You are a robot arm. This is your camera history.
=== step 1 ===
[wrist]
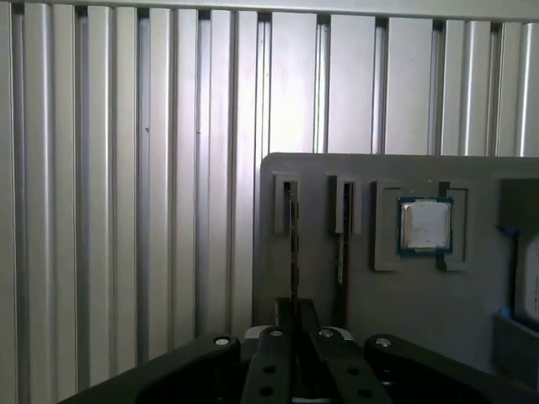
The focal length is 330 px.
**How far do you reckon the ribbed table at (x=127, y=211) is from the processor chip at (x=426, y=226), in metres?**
roughly 0.192 metres

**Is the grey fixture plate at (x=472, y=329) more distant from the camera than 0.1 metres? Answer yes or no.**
yes

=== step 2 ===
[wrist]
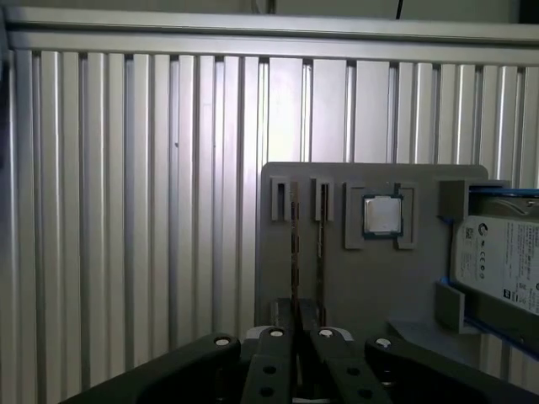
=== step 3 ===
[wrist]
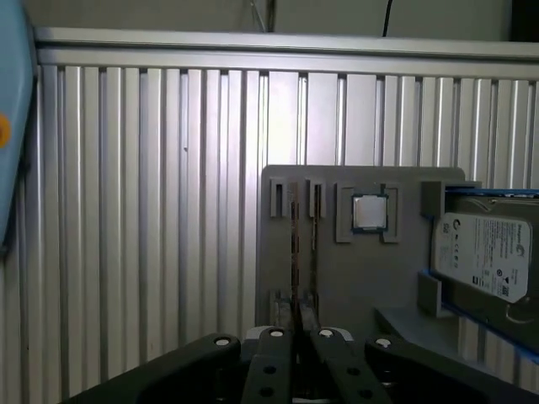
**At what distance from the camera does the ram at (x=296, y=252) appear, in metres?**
The ram at (x=296, y=252) sits about 0.326 metres away.

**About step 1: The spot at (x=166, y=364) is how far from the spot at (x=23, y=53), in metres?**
Estimated: 0.231 metres.

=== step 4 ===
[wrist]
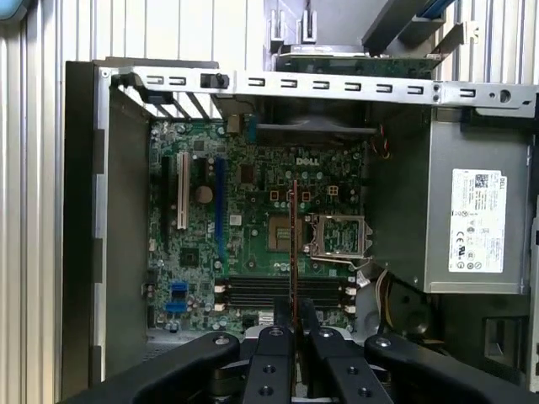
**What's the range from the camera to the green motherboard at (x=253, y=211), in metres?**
The camera is 0.387 metres from the green motherboard at (x=253, y=211).

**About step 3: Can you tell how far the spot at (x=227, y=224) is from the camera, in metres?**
0.334 metres from the camera.

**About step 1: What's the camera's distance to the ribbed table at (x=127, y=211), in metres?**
The ribbed table at (x=127, y=211) sits about 0.219 metres away.

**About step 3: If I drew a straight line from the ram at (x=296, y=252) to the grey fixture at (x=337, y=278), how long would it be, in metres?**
It comes to 0.050 metres.

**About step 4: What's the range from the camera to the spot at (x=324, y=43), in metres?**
Around 0.387 metres.

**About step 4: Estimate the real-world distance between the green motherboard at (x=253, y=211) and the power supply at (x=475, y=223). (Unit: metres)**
Close to 0.223 metres.

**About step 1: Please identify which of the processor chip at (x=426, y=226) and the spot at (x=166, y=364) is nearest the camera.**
The spot at (x=166, y=364) is nearer the lens.

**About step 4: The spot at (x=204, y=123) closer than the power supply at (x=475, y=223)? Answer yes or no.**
no

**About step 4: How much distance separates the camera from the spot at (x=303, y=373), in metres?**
It's roughly 0.122 metres from the lens.

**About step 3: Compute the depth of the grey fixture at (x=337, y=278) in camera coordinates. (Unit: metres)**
The depth is 0.332 metres.

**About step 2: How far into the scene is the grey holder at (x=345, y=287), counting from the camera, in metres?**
About 0.297 metres from the camera.

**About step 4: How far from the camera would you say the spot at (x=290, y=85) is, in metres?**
0.228 metres, roughly.

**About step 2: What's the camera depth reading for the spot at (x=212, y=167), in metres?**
0.297 metres.

